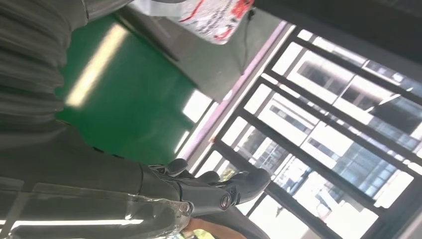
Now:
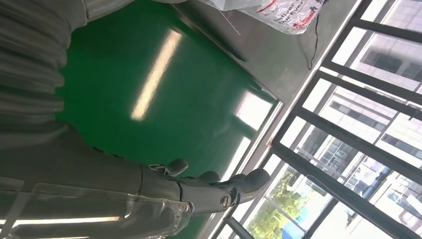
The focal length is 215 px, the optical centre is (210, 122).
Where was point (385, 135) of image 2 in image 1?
[311, 139]
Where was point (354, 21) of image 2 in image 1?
[292, 37]
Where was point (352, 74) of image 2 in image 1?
[288, 84]
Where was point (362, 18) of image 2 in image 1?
[299, 36]
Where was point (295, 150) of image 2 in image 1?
[236, 148]
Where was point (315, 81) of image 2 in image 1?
[256, 86]
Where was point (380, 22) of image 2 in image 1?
[313, 42]
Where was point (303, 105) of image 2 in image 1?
[245, 107]
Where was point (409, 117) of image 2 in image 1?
[325, 125]
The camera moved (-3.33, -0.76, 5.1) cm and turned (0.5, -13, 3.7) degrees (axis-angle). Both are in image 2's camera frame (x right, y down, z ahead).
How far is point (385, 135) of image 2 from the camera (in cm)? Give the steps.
Match in image 1: (311, 139)
Lens distortion: small
Corrected for the turn = (311, 139) rotated by (-0.5, 13, -3.7) degrees = (380, 134)
Shift in x = 380 − 385 = -5 px, too small to triangulate
Depth ≈ 207.5 cm
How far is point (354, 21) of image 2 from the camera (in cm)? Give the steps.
Match in image 1: (292, 37)
Lens distortion: small
Corrected for the turn = (292, 37) rotated by (-0.5, 13, -3.7) degrees = (347, 22)
Shift in x = 347 − 354 = -7 px, too small to triangulate
Depth ≈ 227.5 cm
